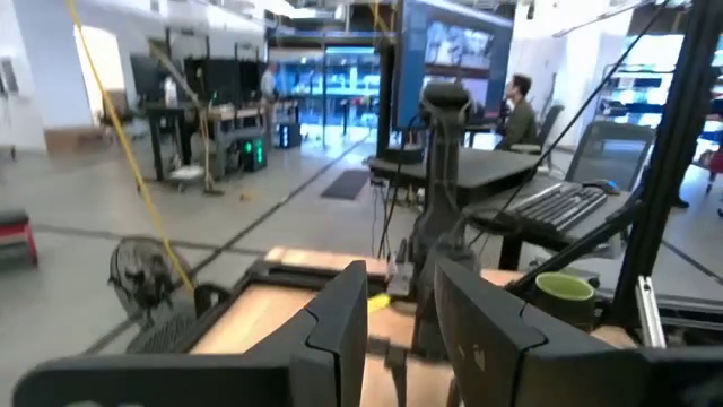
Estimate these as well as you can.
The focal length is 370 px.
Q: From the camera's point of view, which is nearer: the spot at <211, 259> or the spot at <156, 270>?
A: Out of the spot at <211, 259> and the spot at <156, 270>, closest to the camera is the spot at <156, 270>.
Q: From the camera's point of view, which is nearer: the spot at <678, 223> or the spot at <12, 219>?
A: Out of the spot at <678, 223> and the spot at <12, 219>, closest to the camera is the spot at <12, 219>.
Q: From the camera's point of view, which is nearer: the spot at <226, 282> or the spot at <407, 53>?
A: Out of the spot at <226, 282> and the spot at <407, 53>, closest to the camera is the spot at <407, 53>.
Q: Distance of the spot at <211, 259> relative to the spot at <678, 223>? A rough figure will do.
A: The straight-line distance between the spot at <678, 223> and the spot at <211, 259> is 4.4 metres.
